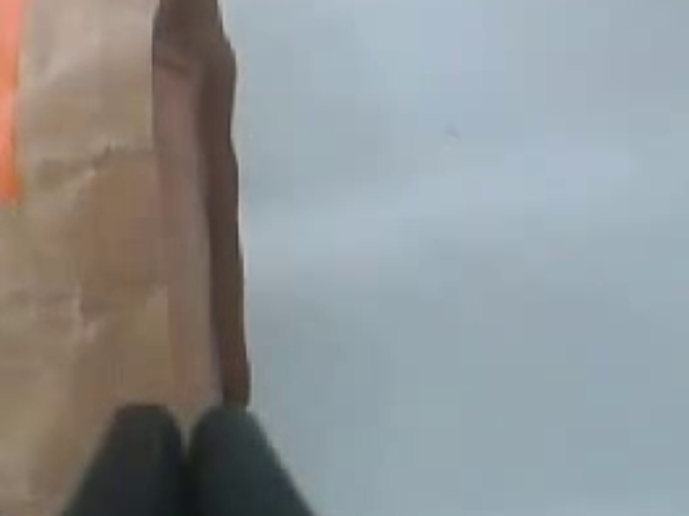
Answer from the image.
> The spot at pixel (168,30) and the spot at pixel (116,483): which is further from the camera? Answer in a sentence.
It would be the spot at pixel (168,30).
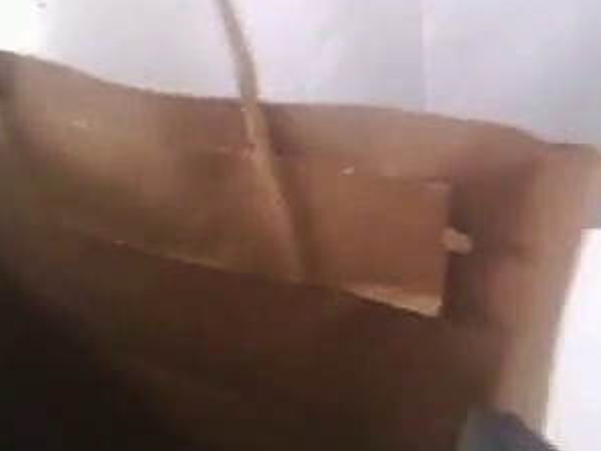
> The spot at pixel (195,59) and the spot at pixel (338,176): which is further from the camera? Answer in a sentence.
It would be the spot at pixel (195,59).
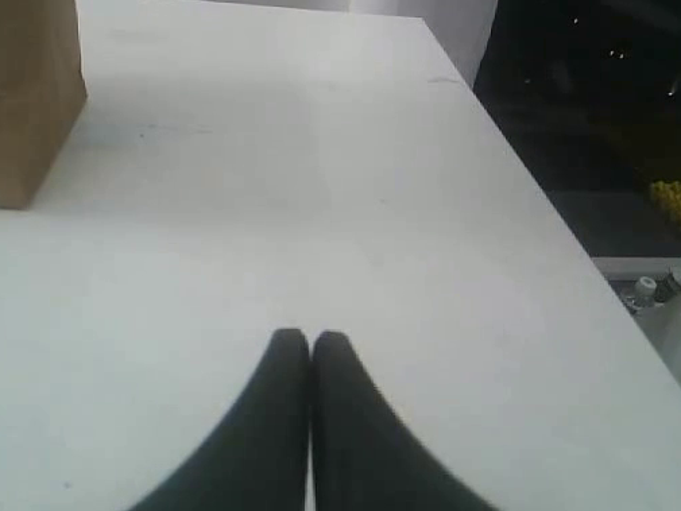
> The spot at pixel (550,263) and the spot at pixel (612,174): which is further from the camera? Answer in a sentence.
It would be the spot at pixel (612,174).
